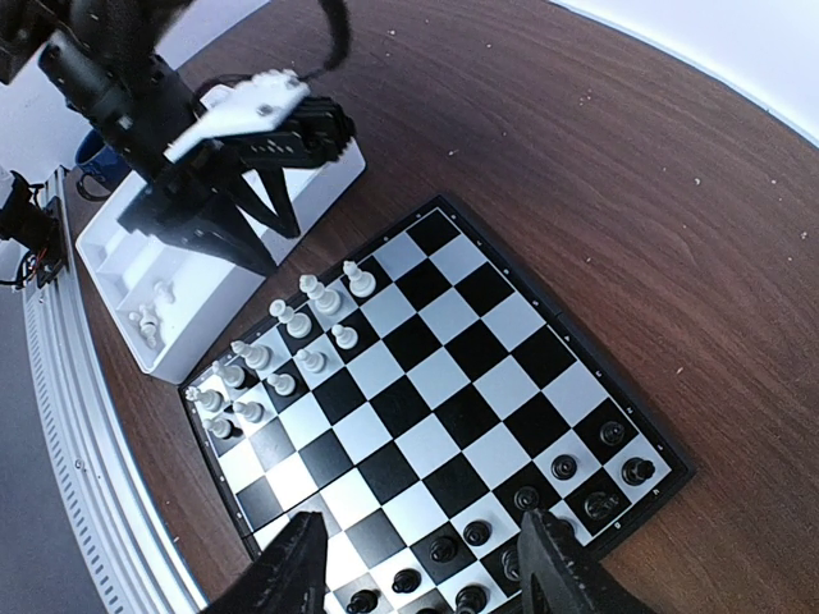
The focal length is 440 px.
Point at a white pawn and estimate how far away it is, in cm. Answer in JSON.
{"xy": [362, 282], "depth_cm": 31.9}
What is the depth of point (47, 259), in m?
0.474
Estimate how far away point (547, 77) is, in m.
0.398
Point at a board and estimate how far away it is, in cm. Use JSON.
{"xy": [470, 383], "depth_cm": 27.7}
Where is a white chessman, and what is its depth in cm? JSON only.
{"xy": [297, 322], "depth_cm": 31.7}
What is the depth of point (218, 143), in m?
0.207
